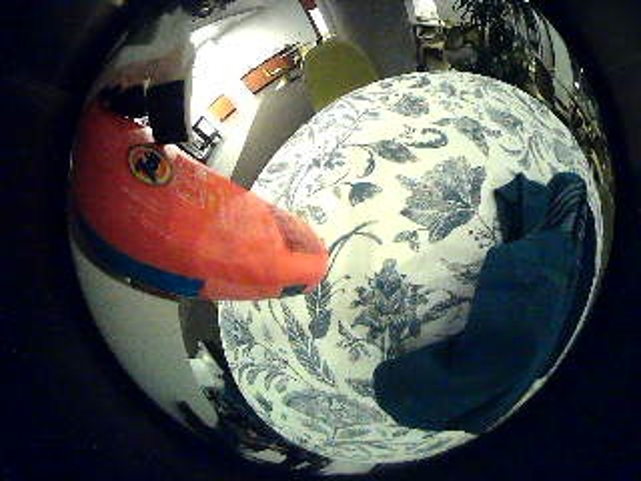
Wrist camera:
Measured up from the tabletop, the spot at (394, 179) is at 0.0 cm.
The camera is 15.9 cm above the tabletop.
